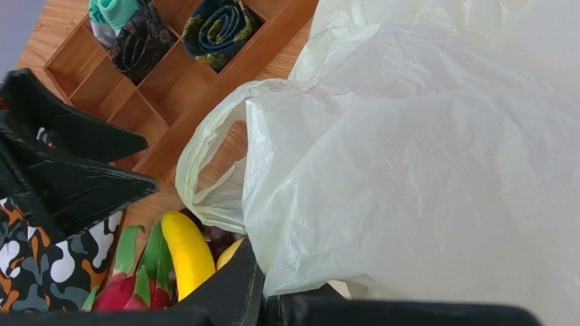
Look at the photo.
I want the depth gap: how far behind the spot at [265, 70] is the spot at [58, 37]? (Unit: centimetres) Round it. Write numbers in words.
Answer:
sixteen centimetres
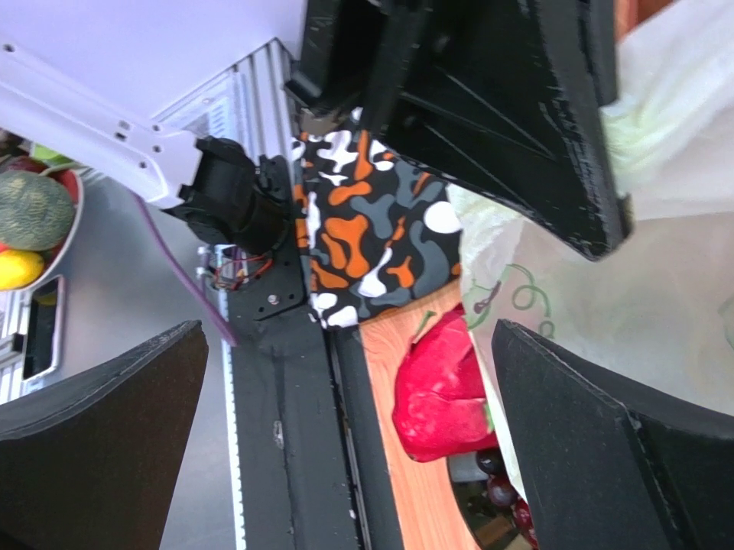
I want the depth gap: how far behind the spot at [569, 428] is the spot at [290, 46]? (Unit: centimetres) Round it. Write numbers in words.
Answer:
fifty-eight centimetres
